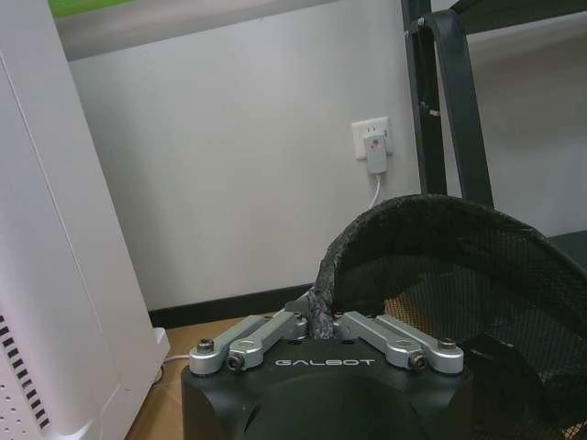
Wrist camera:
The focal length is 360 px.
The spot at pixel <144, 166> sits 852 mm from the camera.
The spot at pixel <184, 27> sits 771 mm from the camera.
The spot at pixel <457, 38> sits 540 mm from the camera.
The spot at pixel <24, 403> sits 408 mm from the camera.
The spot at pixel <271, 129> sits 826 mm from the camera.
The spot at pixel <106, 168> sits 853 mm from the camera.
